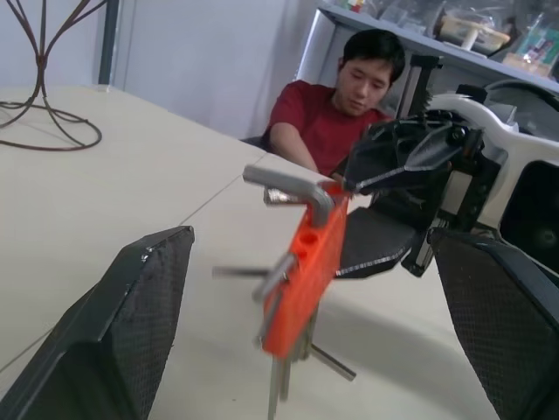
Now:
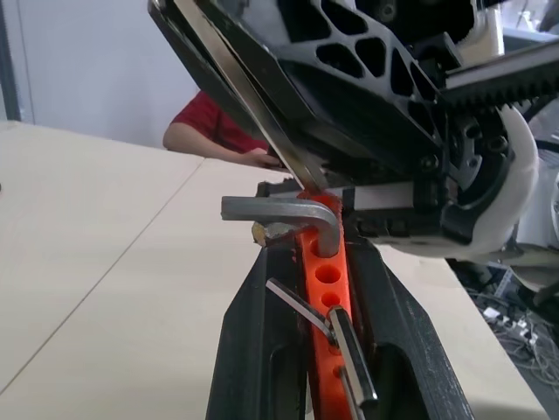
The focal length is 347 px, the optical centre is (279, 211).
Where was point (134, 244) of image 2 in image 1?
[206, 207]
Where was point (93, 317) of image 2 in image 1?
hidden
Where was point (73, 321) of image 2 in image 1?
hidden
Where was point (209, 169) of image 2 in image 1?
[271, 163]
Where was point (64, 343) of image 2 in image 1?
hidden
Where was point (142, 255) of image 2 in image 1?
[212, 217]
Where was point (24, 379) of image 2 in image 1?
hidden
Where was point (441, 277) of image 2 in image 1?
hidden
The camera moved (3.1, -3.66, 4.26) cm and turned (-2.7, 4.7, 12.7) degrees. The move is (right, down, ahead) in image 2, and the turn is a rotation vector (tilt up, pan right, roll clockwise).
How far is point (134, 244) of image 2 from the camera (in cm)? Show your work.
Same point in image 1: (206, 207)
Lens distortion: small
With the camera's turn undone = (206, 207) rotated by (2.7, -4.7, -12.7) degrees = (175, 210)
Parallax in x = 175 - 134 = 41 px
Pixels from centre = 175 - 279 = -104 px
Depth = (focal length · move right - pixels from centre · move ahead) / parallax = (347 · 3.1 - (-104) · 4.26) / 41 = (1075.7 - (-443.04)) / 41 = 1518.74 / 41 = 37.0 cm
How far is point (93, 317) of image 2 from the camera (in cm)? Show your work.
Same point in image 1: hidden, so can't triangulate
Estimated depth ≈ 27.1 cm
